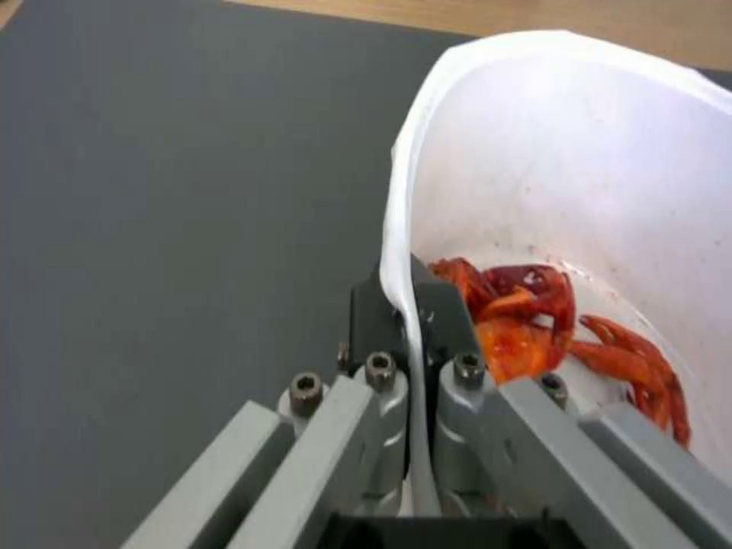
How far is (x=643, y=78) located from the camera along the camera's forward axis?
0.174m

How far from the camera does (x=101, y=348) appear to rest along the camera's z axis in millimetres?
170

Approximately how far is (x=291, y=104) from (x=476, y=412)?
0.771ft

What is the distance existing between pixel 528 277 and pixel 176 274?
0.622 feet

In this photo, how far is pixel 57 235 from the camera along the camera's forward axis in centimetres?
19.5

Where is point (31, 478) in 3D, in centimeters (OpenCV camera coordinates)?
(-13.0, 5.9, 14.2)

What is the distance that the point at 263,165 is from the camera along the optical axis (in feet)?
0.789

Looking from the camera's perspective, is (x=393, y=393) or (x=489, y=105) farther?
(x=489, y=105)

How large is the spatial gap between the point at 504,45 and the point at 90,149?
0.243 meters

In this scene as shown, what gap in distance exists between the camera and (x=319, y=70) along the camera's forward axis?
301mm

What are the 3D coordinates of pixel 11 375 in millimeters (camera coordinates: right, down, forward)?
(-154, 32, 159)

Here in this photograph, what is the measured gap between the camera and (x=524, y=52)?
6.66 inches

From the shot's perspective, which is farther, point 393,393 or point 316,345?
point 316,345

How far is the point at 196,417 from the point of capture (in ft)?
0.534

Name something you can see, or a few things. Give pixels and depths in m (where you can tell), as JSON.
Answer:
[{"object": "shells", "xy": [534, 320]}, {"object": "bowl", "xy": [579, 175], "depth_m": 0.203}]

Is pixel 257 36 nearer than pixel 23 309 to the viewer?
No

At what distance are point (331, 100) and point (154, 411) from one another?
20.1 cm

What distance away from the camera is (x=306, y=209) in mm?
227
